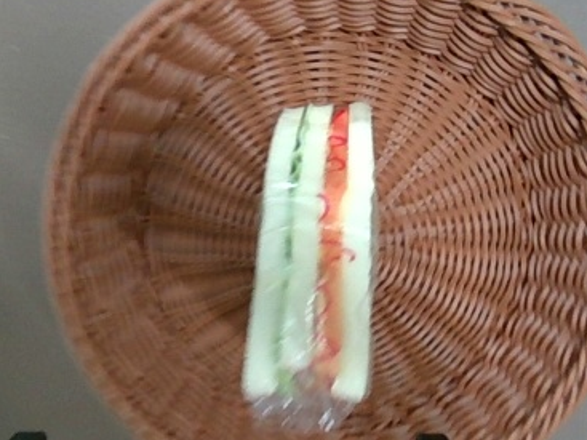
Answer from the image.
Which would the camera see as farther away: the spot at (504, 63) or the spot at (203, 312)? The spot at (203, 312).
I want the depth gap: how far behind the spot at (312, 194) is the spot at (459, 215)? Answer in inches. Around 2.4 inches.
How much extra depth does the spot at (498, 135) have over the spot at (291, 247)? Answer in inches. Around 2.6 inches.
Tell me the distance between the spot at (504, 63) and the spot at (427, 44). Answer in inches. Around 1.6 inches.
I want to know how far the spot at (459, 215) is from the spot at (498, 135). Answer in inches. Around 1.8 inches.
What's the depth to the spot at (427, 44)? Answer in inches. Around 12.7 inches.
I'm wondering how far the spot at (312, 194) is from the spot at (203, 312). Answer in inches. Around 4.7 inches.
